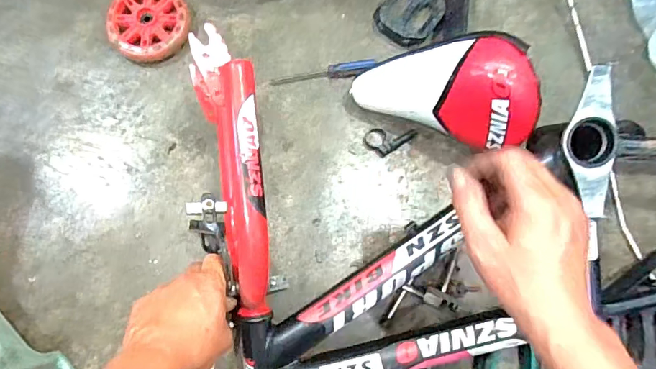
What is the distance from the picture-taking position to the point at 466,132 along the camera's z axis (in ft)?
1.65

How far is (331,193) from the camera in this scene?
538 mm

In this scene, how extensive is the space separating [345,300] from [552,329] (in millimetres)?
183

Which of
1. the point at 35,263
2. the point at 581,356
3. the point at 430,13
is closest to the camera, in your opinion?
the point at 581,356

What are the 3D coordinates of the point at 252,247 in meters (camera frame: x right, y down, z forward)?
(-0.068, 0.056, 0.393)

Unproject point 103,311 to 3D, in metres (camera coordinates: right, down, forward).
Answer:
(-0.257, 0.146, 0.483)

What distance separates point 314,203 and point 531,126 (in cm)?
23.7

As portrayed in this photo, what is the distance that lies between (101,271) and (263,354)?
217mm

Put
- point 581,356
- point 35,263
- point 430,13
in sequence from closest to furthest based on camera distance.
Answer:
point 581,356 < point 35,263 < point 430,13

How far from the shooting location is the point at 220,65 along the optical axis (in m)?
0.40

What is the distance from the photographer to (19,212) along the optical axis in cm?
50.0

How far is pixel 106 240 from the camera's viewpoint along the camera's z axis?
501mm

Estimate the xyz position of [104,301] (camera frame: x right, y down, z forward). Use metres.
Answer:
(-0.257, 0.134, 0.486)

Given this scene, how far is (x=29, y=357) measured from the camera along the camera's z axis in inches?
16.47

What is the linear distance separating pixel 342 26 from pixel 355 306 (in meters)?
0.34

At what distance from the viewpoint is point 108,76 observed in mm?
544

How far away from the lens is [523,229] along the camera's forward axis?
1.063 feet

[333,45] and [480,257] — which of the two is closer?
[480,257]

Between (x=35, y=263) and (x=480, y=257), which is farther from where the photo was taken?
(x=35, y=263)

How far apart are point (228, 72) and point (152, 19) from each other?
221 mm

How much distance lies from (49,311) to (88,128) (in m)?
0.22

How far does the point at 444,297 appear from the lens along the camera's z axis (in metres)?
0.51

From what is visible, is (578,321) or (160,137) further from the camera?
(160,137)
